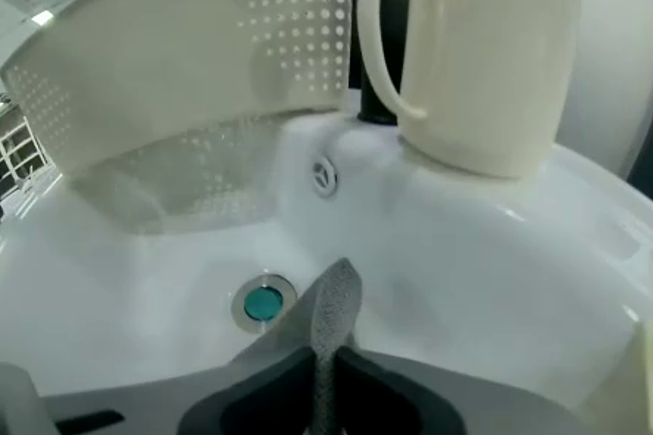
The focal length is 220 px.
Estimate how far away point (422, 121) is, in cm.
11.0
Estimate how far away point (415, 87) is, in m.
0.10
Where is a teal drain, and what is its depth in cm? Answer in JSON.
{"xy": [263, 303], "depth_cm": 19.2}
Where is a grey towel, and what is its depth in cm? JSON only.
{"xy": [334, 297], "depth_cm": 12.3}
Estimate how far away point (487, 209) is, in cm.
9.8
